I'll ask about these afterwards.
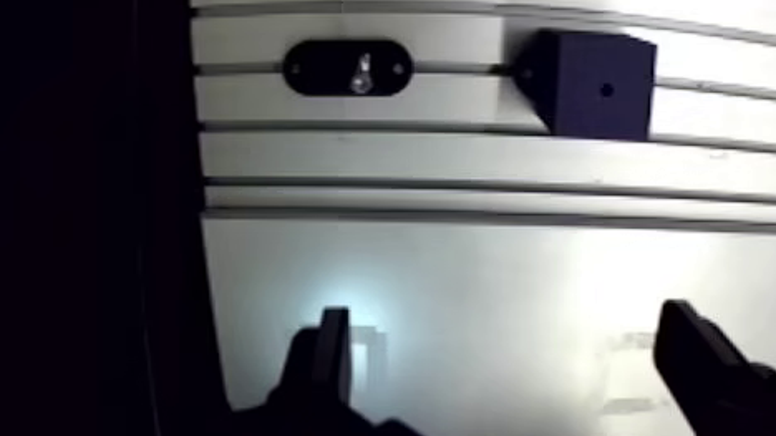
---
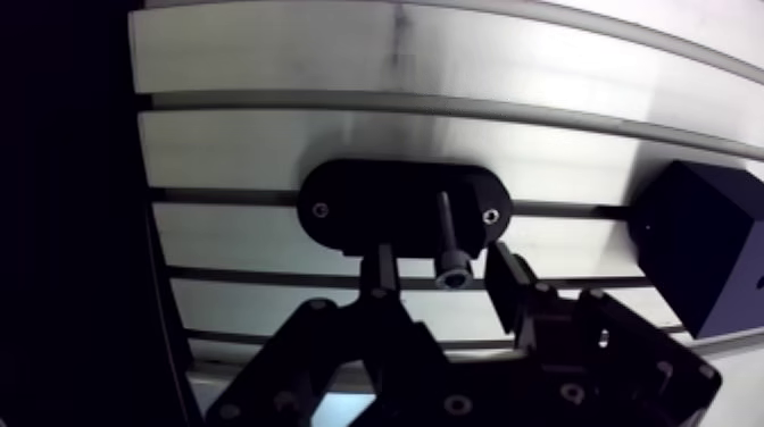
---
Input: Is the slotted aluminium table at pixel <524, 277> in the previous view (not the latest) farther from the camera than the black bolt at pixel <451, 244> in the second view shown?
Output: yes
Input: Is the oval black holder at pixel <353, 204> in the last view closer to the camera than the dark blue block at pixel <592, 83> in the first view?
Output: yes
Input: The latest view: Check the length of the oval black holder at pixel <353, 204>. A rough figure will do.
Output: around 10 centimeters
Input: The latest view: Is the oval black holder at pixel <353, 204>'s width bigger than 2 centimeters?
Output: yes
